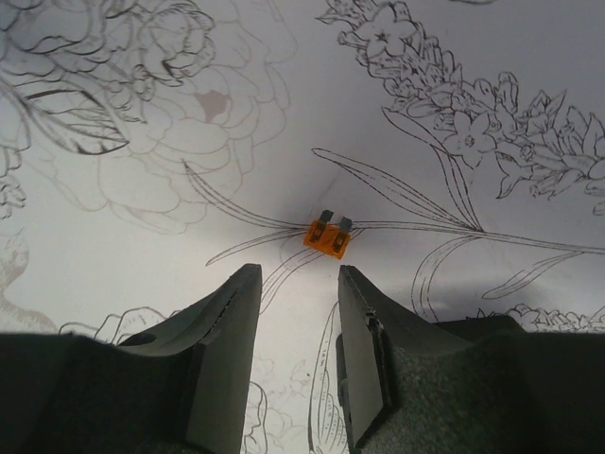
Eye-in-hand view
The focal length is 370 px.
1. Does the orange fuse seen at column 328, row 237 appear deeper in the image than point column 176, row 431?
yes
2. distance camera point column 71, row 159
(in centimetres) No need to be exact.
16 centimetres
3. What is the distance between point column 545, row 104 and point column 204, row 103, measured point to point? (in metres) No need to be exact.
0.14 metres
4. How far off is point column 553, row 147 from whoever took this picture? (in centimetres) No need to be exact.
15 centimetres
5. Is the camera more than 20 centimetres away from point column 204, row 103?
no
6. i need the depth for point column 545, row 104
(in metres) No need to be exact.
0.15 metres
